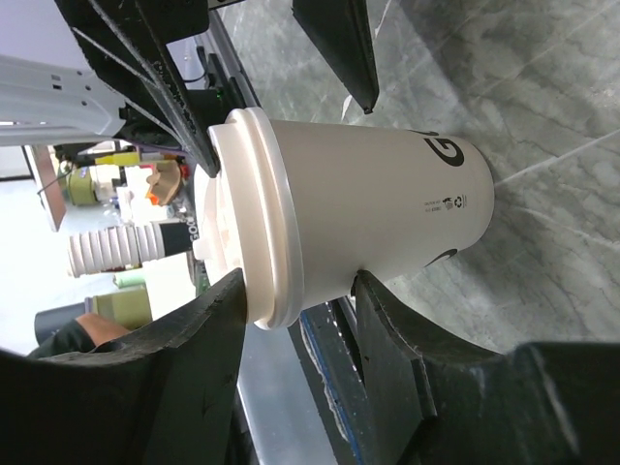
Prompt: left or right for the white sip lid @ <246, 218>
Response: Left.

Prompt: how much distance between gripper fingers and the cup @ <311, 203>
Round it.
Response: About 4 cm.

